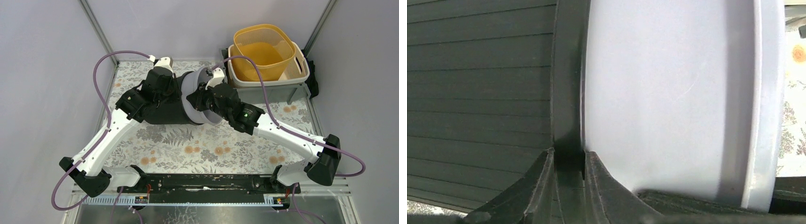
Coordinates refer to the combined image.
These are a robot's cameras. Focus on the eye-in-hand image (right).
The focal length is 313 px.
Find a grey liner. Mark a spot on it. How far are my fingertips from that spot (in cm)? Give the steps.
Where the fingertips would meet: at (569, 157), depth ≈ 14.9 cm
Grey liner: at (664, 71), depth ≈ 13.4 cm
Forward = object depth − fingertip depth = 13.4 − 14.9 = -1.5 cm
Right of the fingertips ≈ 4.1 cm
Down from the fingertips ≈ -3.9 cm
Straight-line distance = √(forward² + right² + down²) = √((-1.5)² + 4.1² + (-3.9)²) = 5.9 cm
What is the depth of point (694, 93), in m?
0.131
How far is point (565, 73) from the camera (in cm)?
14.0
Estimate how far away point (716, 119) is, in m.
0.129
